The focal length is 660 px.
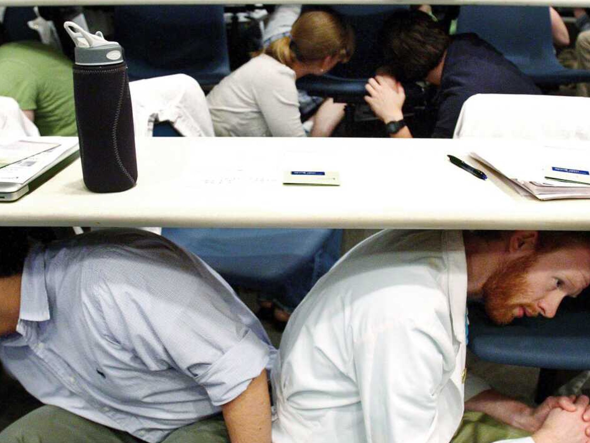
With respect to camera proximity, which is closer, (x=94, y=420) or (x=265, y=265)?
(x=94, y=420)

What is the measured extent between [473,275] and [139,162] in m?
0.64

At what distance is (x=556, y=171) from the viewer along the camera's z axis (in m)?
1.10

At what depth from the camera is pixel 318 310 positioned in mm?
1113

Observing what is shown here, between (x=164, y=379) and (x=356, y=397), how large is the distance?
0.35 meters

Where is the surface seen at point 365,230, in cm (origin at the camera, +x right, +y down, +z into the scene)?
(25, 3, 234)

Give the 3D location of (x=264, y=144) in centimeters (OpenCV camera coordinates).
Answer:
(-6, -16, 135)

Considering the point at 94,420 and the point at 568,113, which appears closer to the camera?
the point at 94,420

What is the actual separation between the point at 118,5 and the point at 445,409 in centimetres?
237

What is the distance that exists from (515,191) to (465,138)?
39 cm

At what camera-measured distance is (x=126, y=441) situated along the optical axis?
4.21 ft

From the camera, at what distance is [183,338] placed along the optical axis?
3.54 ft

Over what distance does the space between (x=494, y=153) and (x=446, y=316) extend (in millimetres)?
359

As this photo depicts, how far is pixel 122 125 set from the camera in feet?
3.32

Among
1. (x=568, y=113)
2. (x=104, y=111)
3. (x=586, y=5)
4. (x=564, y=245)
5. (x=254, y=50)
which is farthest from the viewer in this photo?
(x=254, y=50)

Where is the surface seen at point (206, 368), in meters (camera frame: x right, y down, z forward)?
(-0.15, 0.24, 1.10)

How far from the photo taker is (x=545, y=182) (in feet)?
3.43

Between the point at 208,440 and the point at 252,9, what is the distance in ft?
10.4

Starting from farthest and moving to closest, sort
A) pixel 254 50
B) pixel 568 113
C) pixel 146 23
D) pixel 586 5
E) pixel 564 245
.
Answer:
pixel 254 50
pixel 146 23
pixel 586 5
pixel 568 113
pixel 564 245

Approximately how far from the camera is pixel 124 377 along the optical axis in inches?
45.5

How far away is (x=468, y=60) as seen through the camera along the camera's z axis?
89.9 inches

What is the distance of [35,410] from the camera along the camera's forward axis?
1.26 metres

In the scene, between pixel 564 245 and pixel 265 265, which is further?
pixel 265 265
